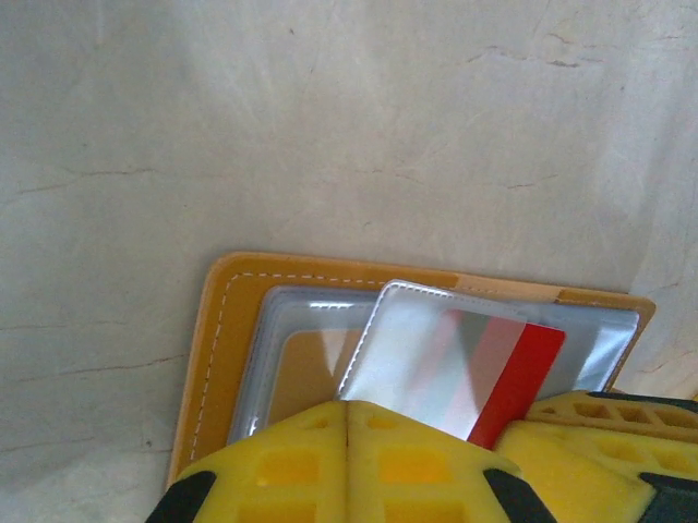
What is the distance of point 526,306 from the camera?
119 mm

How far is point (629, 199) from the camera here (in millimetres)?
127

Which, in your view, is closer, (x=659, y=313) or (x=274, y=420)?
(x=274, y=420)

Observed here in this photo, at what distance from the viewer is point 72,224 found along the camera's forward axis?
2.42 inches

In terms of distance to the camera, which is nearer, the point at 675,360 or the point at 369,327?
the point at 369,327

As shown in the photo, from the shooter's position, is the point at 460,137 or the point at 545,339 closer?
the point at 460,137

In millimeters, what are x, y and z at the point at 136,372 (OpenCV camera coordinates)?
(-37, 20, 76)

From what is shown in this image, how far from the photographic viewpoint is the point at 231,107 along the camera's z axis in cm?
6.5

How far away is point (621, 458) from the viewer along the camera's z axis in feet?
0.383

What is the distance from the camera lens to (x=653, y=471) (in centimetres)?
10.5

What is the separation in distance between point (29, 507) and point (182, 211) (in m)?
0.062

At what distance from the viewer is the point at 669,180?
0.436 ft

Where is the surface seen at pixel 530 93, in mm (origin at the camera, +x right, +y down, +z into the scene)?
(40, -36, 91)

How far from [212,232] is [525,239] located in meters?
0.080

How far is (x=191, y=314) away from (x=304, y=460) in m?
0.032

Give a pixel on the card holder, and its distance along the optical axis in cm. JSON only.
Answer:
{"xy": [218, 360], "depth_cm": 8.0}

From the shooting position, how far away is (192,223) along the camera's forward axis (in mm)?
69

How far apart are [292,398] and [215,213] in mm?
43
